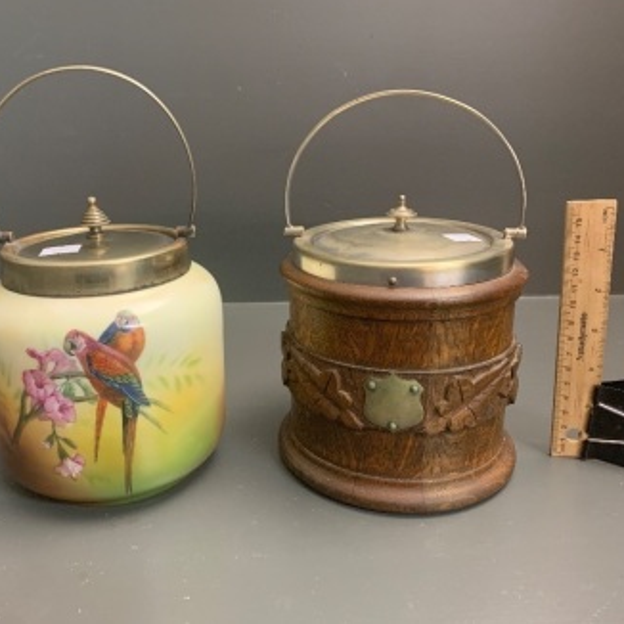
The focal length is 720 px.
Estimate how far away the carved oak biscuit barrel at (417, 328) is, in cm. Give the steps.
Opposite edges: (407, 89), (401, 515)
True span ≈ 23.7 cm
Span in the image = √((407 - 401)² + (515 - 89)²) = 426 px
Distance = focal length × true span / span in the image = 720 × 23.7 / 426 = 40.1 cm
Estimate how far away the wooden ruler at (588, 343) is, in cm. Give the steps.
Opposite edges: (591, 198), (572, 457)
True span ≈ 16.2 cm
Span in the image = √((591 - 572)² + (457 - 198)²) = 260 px
Distance = focal length × true span / span in the image = 720 × 16.2 / 260 = 44.9 cm
